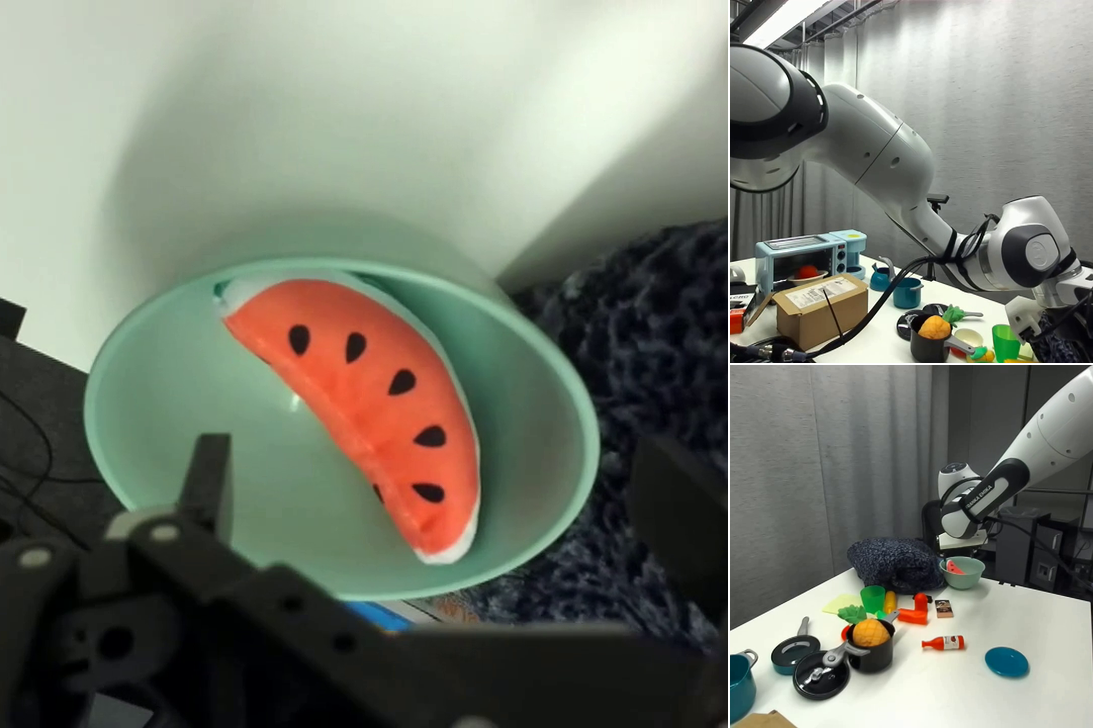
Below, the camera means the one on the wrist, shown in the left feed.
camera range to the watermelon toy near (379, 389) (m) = 0.27
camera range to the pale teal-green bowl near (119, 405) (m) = 0.25
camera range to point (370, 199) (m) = 0.28
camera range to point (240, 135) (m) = 0.26
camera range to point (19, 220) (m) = 0.29
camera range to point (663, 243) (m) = 0.25
